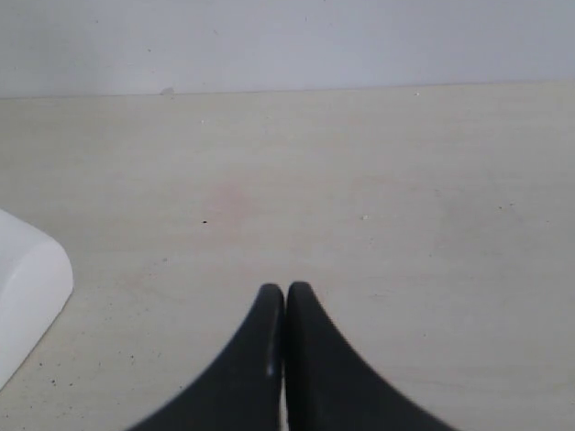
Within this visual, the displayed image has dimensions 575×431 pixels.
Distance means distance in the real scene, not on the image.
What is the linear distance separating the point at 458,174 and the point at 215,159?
260 millimetres

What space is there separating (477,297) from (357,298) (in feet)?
0.285

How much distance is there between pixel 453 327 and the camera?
318 millimetres

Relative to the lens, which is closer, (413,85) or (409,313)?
(409,313)

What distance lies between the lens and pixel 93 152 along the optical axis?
1.744 feet

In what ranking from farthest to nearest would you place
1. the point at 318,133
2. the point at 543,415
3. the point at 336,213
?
the point at 318,133 > the point at 336,213 > the point at 543,415

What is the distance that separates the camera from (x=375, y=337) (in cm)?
31.5

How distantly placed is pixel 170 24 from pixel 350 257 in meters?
0.415

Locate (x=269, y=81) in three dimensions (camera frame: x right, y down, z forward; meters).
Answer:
(-0.026, -0.193, 0.639)

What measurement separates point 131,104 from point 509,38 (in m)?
0.520

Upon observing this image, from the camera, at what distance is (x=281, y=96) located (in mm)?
634

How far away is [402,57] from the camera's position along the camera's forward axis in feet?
2.001

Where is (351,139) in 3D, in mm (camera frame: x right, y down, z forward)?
(75, -89, 527)

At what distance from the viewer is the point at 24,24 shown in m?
0.593

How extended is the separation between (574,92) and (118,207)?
587 millimetres

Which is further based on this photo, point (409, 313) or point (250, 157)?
point (250, 157)

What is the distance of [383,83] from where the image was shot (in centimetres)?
63.5

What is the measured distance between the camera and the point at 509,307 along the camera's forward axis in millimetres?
329

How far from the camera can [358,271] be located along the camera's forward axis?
363 mm

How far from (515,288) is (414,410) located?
315mm

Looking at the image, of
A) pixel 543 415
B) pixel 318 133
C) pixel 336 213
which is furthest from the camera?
pixel 318 133

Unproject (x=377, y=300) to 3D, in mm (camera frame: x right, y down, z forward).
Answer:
(67, 63, 340)
